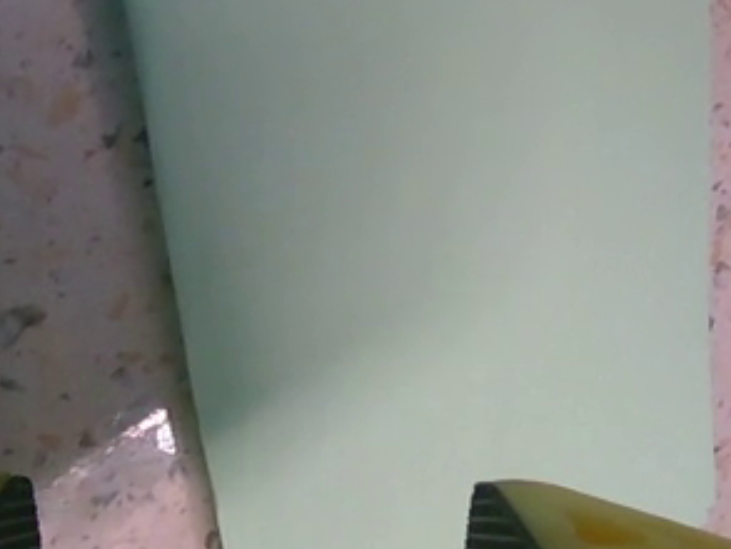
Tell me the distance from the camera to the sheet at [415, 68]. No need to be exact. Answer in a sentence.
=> Along the camera's viewing axis, the sheet at [415, 68] is 5in out.
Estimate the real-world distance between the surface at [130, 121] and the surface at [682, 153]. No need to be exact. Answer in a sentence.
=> Going straight from the surface at [130, 121] to the surface at [682, 153] covers 4in.
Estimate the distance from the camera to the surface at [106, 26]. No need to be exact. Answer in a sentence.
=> The surface at [106, 26] has a depth from the camera of 4in.
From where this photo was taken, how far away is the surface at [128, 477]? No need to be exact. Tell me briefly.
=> The surface at [128, 477] lies at roughly 4in from the camera.
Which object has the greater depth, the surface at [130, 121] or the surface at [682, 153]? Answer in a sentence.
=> Of the surface at [130, 121] and the surface at [682, 153], the camera is farther from the surface at [682, 153].
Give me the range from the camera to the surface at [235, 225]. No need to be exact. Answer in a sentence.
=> From where the picture was taken, the surface at [235, 225] is about 4in away.
